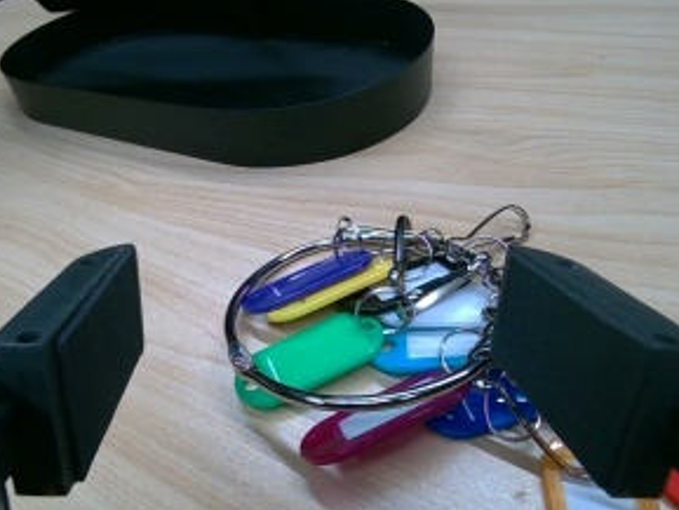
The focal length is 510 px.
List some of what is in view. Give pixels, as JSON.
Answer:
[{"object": "key ring", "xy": [367, 318]}]

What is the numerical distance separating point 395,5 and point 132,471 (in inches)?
11.19

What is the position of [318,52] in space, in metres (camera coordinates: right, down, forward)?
(-0.015, -0.133, 0.337)

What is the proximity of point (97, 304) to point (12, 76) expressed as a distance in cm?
33.2

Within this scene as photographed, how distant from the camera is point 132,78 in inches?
13.28

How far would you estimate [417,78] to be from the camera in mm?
251

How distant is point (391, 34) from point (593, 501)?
27.9 centimetres

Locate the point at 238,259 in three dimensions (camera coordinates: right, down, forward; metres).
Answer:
(-0.040, 0.002, 0.197)

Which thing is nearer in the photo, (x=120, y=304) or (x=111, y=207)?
(x=120, y=304)

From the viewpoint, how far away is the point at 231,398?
0.498 feet

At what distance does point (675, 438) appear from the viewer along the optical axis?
72 millimetres

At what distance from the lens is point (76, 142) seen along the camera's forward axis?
0.281 m

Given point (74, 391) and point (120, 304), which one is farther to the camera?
point (120, 304)

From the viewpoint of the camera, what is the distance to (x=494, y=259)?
0.186 metres

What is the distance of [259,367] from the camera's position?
15.2 centimetres

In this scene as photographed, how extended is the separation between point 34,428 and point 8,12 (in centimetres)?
60.3

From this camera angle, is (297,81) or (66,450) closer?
(66,450)

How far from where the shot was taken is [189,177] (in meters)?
0.243
